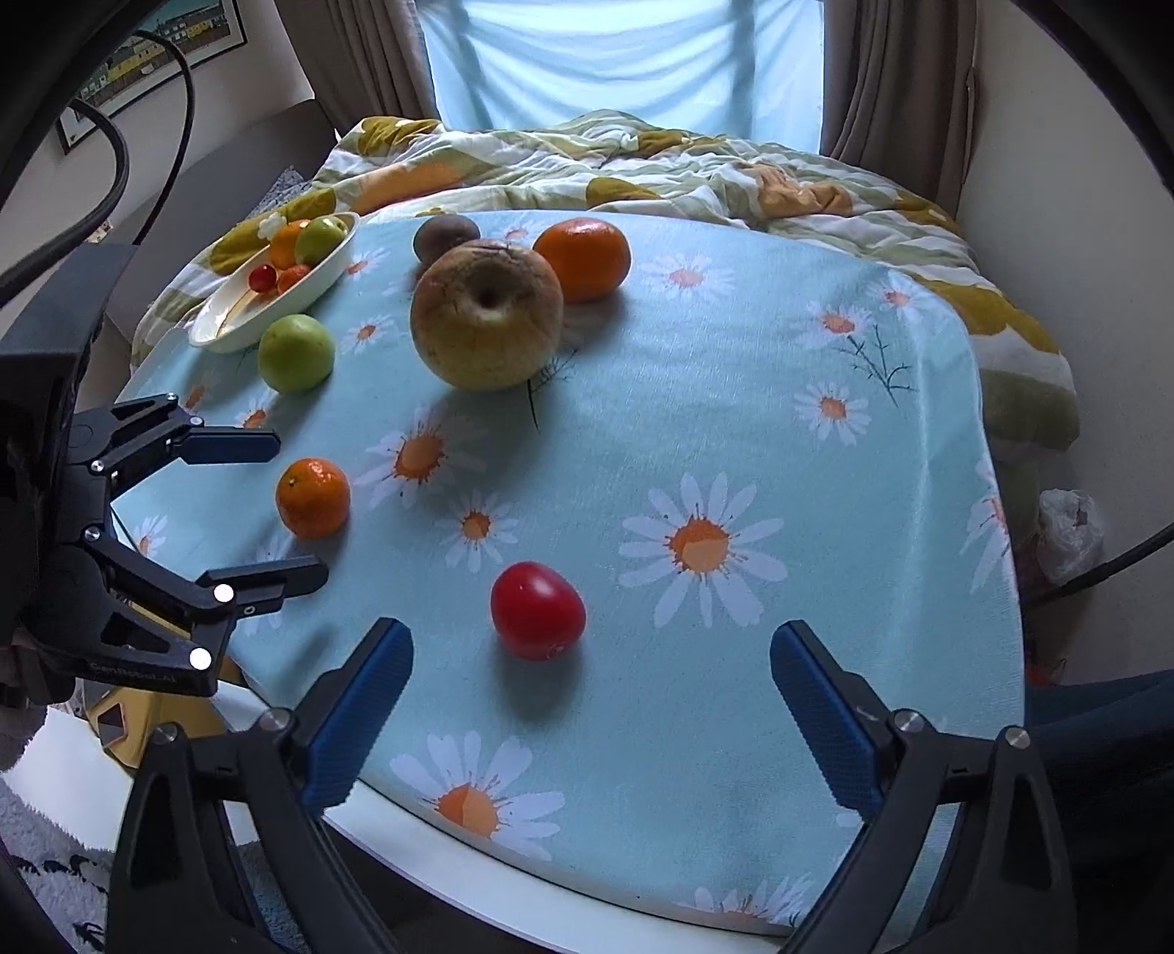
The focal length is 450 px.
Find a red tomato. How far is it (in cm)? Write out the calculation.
Location: (540, 614)
Edges: (508, 567), (561, 651)
Size in the image = √((561 - 508)² + (651 - 567)²) = 99 px
Physical size ≈ 3.2 cm
Depth = focal length × physical size / size in the image = 450 × 3.2 / 99 = 14.5 cm
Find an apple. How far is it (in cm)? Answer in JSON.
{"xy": [486, 306], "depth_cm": 17.4}
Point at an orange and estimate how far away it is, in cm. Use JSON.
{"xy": [588, 253], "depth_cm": 21.6}
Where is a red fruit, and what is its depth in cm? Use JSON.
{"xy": [263, 279], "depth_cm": 31.8}
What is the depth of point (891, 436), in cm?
18.0
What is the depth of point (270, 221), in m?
0.674
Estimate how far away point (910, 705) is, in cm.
11.6
